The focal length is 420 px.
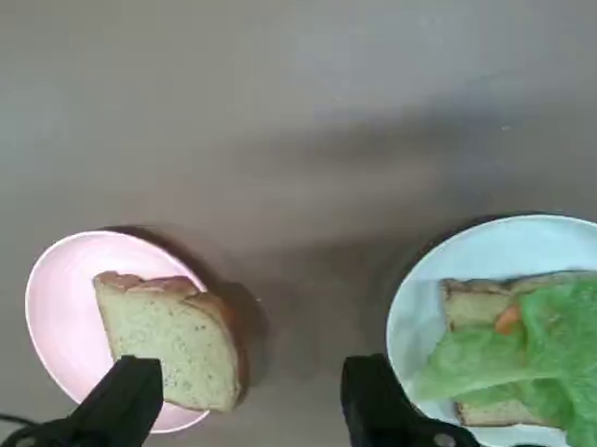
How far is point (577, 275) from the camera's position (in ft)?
0.91

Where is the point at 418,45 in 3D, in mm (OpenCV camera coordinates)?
(77, -114, 275)

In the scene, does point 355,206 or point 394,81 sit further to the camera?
point 355,206

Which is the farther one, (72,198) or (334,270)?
(72,198)

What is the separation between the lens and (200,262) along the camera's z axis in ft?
1.17

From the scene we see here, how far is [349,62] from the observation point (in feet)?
0.94

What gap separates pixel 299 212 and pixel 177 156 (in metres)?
0.11

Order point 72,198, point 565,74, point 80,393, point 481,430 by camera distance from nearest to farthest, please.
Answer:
point 565,74
point 481,430
point 72,198
point 80,393

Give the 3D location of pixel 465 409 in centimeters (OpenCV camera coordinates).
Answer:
(12.3, 13.8, 31.4)

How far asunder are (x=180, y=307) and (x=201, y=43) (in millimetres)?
196

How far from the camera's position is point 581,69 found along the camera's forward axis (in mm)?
260

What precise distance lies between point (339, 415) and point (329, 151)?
22.9 cm

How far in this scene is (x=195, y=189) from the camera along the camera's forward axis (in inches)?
13.27

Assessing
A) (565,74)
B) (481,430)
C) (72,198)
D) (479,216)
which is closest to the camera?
(565,74)

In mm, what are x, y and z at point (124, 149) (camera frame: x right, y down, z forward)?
(-143, -61, 341)

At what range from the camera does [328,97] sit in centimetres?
29.6

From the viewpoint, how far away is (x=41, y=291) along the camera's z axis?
37.1 centimetres

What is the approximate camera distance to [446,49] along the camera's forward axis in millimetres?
272

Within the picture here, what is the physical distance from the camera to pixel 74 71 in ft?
1.09

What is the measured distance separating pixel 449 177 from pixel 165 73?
0.22 metres

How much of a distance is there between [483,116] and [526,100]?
0.085ft

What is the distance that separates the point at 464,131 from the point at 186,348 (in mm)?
257

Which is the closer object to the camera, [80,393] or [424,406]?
[424,406]
